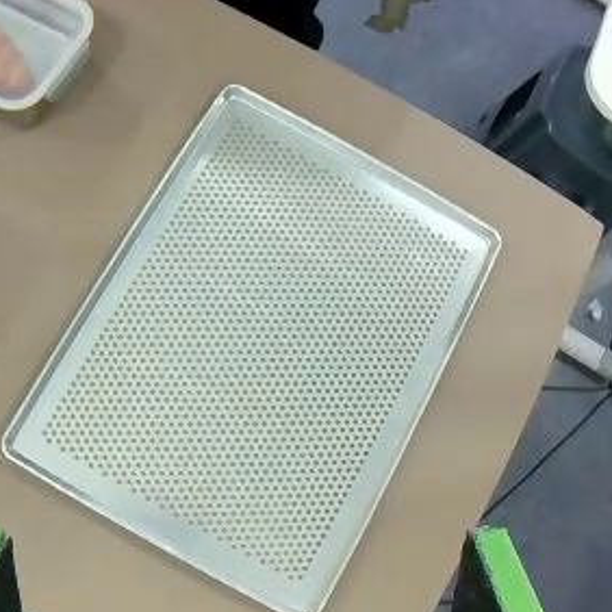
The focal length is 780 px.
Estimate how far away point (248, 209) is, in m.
0.715
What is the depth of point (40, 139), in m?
0.713
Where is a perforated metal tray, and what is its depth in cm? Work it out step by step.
Position in the image: (228, 398)
Opposite edges: (152, 541), (370, 158)
Size in the image = √((370 − 152)² + (541 − 158)²) = 441 px
Real size ≈ 40.5 cm
Depth = focal length × real size / size in the image = 780 × 40.5 / 441 = 71.6 cm
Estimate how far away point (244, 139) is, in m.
0.730
